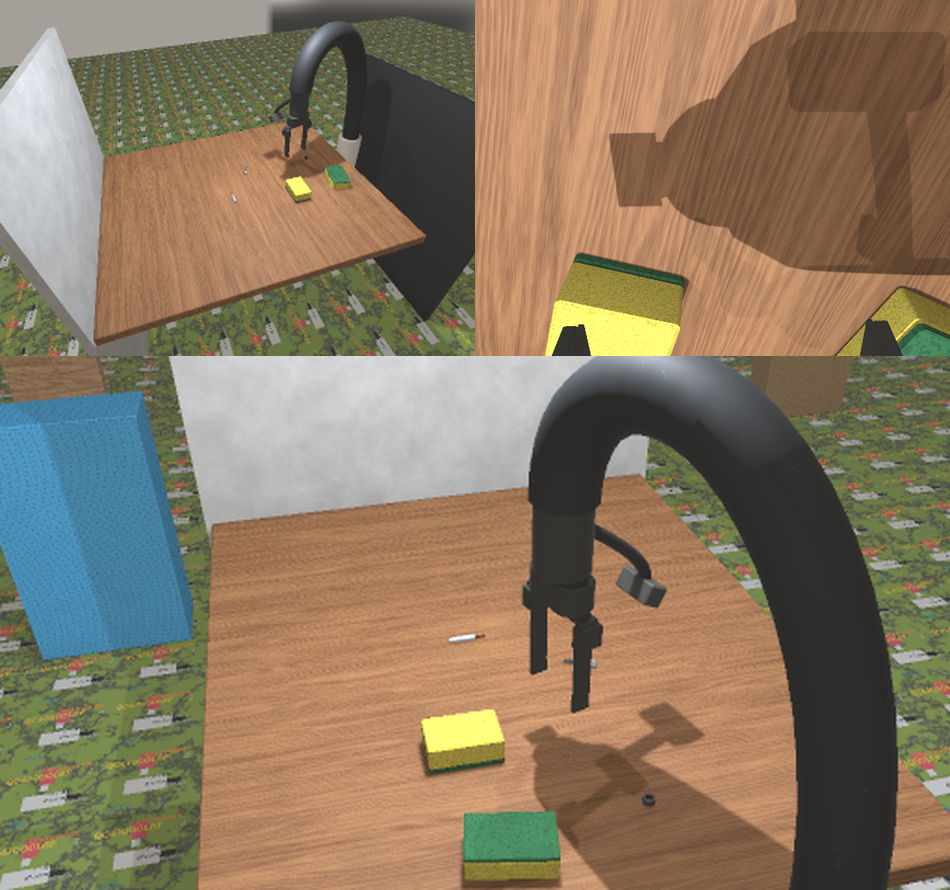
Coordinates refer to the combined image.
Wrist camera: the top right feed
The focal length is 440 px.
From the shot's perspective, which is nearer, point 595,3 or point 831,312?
point 595,3

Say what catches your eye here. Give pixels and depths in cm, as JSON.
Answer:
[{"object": "sponge", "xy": [620, 318], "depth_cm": 19.5}]

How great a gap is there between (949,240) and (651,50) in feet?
0.56

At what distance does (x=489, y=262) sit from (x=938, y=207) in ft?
0.73

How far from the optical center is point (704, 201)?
208 mm

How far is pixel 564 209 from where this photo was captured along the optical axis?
0.690ft

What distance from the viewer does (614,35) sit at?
17.3 cm

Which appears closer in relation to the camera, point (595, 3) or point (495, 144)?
point (595, 3)

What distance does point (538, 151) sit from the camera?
197 millimetres

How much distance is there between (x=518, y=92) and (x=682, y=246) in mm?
101

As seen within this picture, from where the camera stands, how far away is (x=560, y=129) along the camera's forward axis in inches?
7.55

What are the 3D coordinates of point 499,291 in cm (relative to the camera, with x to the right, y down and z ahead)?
(-11.0, 5.9, 23.4)

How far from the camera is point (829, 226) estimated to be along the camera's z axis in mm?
215

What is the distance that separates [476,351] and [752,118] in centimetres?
20.4

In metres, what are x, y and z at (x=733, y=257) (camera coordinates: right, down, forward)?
(0.011, 0.040, 0.223)

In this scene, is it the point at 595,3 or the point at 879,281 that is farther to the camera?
the point at 879,281

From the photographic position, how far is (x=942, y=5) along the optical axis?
16.8cm

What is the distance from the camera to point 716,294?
9.25 inches
